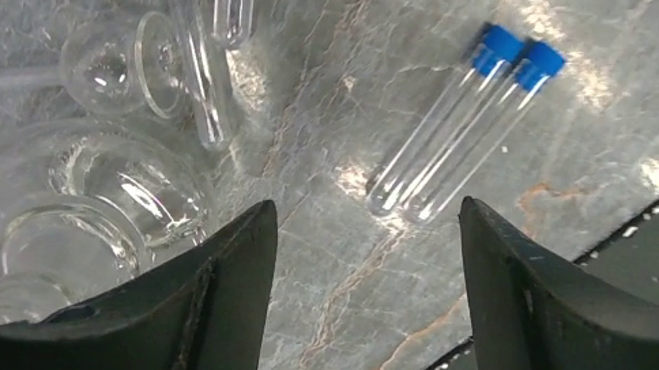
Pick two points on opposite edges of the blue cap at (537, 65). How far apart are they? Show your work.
Real size: about 1.7 cm
Endpoints: (520, 84), (554, 49)
Apparent size = sqrt((554 - 520)^2 + (84 - 49)^2) = 49 px
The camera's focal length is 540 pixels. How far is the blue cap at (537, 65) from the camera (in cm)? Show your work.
Distance from the camera = focal length * real size / apparent size = 540 * 1.7 / 49 = 18.7 cm
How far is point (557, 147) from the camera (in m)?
0.211
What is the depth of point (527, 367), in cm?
8.6
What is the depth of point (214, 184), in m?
0.208
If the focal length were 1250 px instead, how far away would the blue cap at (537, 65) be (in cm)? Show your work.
Distance from the camera = focal length * real size / apparent size = 1250 * 1.7 / 49 = 43.4 cm
